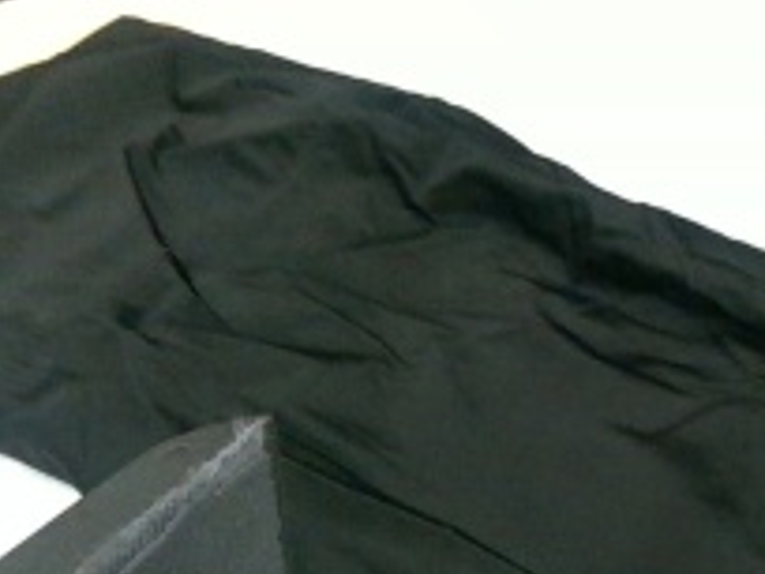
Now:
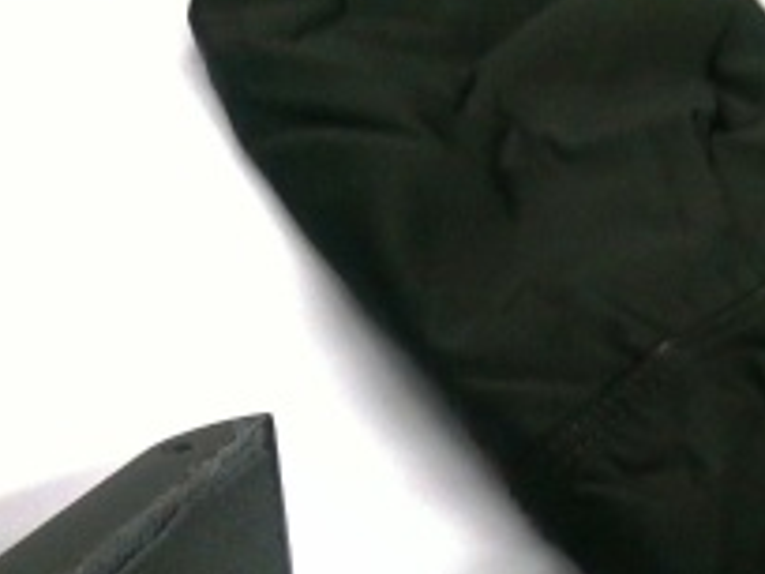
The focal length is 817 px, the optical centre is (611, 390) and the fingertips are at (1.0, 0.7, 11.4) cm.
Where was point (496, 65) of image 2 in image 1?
out of view
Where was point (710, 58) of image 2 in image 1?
[172, 92]
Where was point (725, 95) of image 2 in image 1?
[188, 116]
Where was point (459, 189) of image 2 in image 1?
out of view
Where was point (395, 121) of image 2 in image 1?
out of view
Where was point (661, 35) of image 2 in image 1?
[120, 92]
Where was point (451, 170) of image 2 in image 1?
out of view
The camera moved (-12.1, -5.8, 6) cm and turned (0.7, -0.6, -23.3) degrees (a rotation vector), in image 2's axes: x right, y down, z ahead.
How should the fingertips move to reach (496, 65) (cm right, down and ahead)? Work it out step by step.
Match in image 1: out of view, so can't triangulate
Depth ≈ 18.5 cm
Right of the camera = (x - centre x) * depth / focal length = (496 - 611) * 18.5 / 817 = -2.6 cm
Down from the camera = (y - centre y) * depth / focal length = (65 - 390) * 18.5 / 817 = -7.4 cm
From the fingertips = (right, down, depth) - fingertips = (-2.6, -7.4, 18.5) - (1.0, 0.7, 11.4) = (-3.6, -8.1, 7.1) cm
Between the fingers? no
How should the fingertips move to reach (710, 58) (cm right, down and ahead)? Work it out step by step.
Match in image 1: (172, 92)
Lens distortion: small
With the camera's turn undone = (172, 92) rotated by (-0.7, 0.6, 23.3) degrees = (335, -41)
Shift in x = 335 - 710 = -375 px
Pixels from centre = 335 - 611 = -276 px
Depth = (focal length * move right - pixels from centre * move ahead) / shift = (817 * (-12.1) - (-276) * 6) / (-375) = (-9885.7 - (-1656)) / (-375) = -8229.7 / (-375) = 21.9 cm
Right of the camera = (x - centre x) * depth / focal length = (710 - 611) * 21.9 / 817 = 2.7 cm
Down from the camera = (y - centre y) * depth / focal length = (58 - 390) * 21.9 / 817 = -8.9 cm
From the fingertips = (right, down, depth) - fingertips = (2.7, -8.9, 21.9) - (1.0, 0.7, 11.4) = (1.7, -9.6, 10.5) cm
Between the fingers? no
